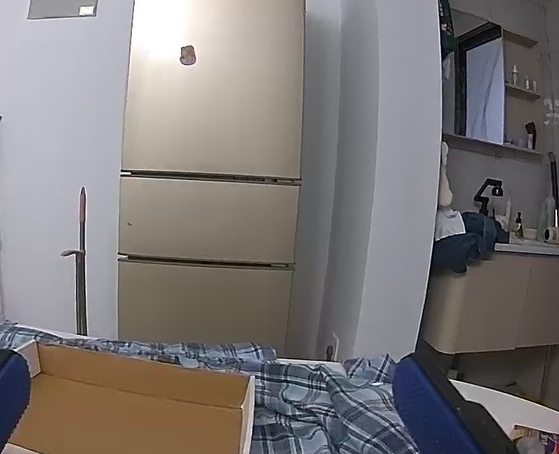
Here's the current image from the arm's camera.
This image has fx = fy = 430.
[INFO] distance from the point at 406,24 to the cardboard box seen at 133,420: 142 cm.
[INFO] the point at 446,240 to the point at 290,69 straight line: 76 cm.
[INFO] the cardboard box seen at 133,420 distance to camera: 35 cm.
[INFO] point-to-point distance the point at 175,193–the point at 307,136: 75 cm.
